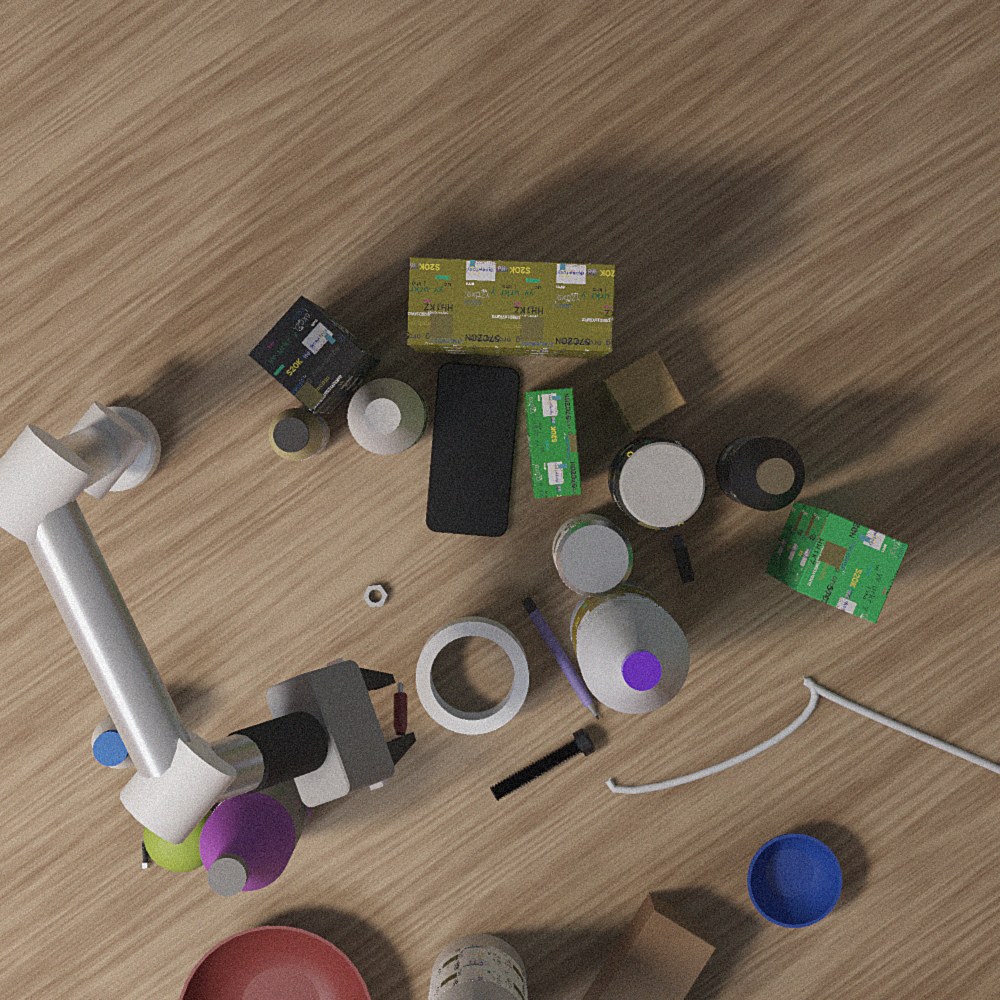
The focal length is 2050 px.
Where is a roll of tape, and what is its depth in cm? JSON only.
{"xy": [452, 714], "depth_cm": 183.3}
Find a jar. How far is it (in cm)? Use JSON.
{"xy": [657, 482], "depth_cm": 172.6}
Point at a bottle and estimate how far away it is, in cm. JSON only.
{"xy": [299, 434], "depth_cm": 173.8}
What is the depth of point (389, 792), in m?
1.879
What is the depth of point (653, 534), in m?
1.869
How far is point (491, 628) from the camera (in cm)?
182.4
